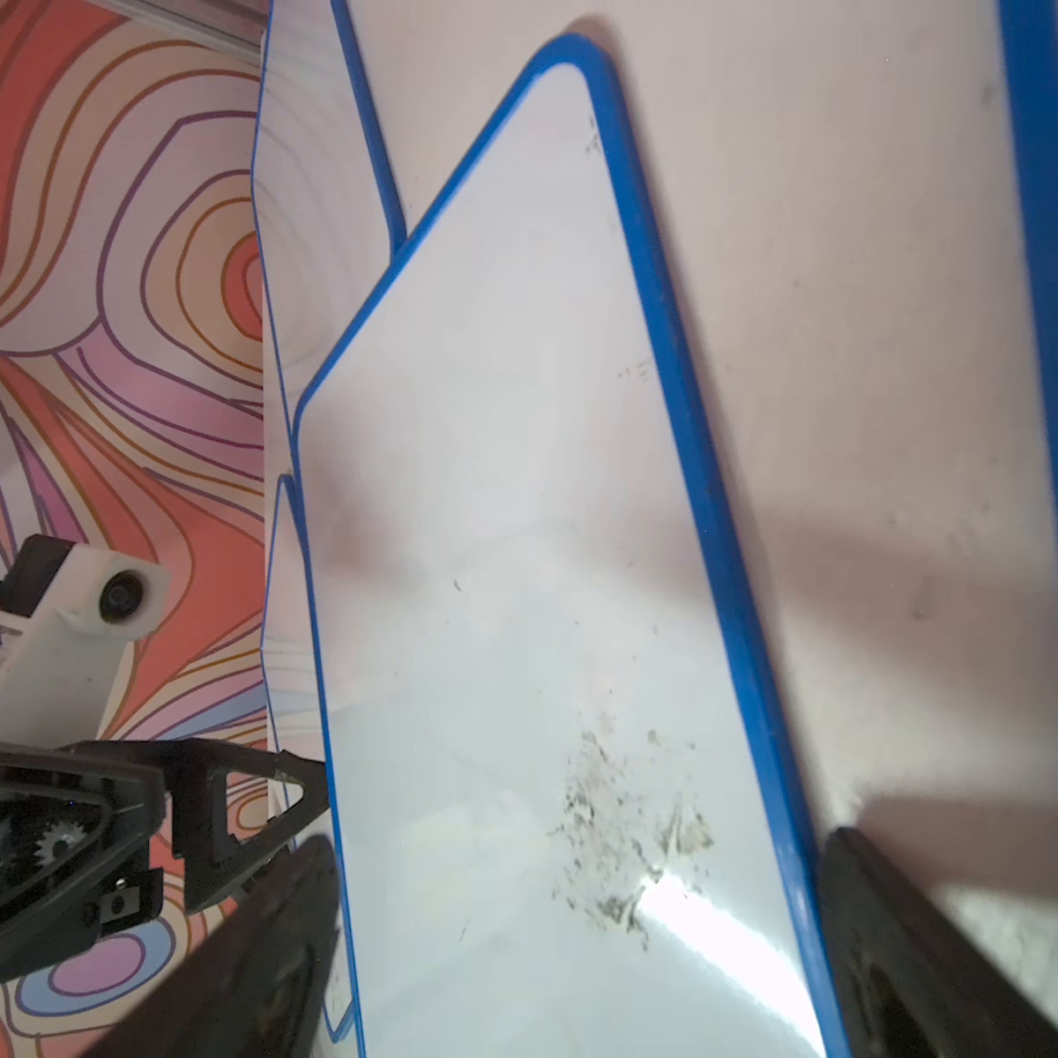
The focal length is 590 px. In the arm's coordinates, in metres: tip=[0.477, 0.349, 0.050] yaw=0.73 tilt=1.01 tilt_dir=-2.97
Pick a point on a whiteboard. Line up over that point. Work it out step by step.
Whiteboard: at (574, 835)
Going straight down, the gripper lands at: (745, 802)
Offset right in the image ≈ -0.058 m
Offset up in the image ≈ -0.029 m
Image right, in the arm's axes = (cos(yaw), sin(yaw)) = (cos(0.73), sin(0.73)) = (0.745, 0.667)
Image up, in the arm's axes = (-sin(yaw), cos(yaw)) = (-0.667, 0.745)
Move = offset right × image right + offset up × image up = -0.058 × (0.745, 0.667) + (-0.029) × (-0.667, 0.745) = (-0.024, -0.060) m
Target = tip + move = (0.477, 0.349) + (-0.024, -0.060) = (0.453, 0.289) m
Distance to move = √((-0.024)² + (-0.060)²) = 0.065 m
Lined up before the move (within 0.02 m)? 0.065 ≥ 0.02, so no
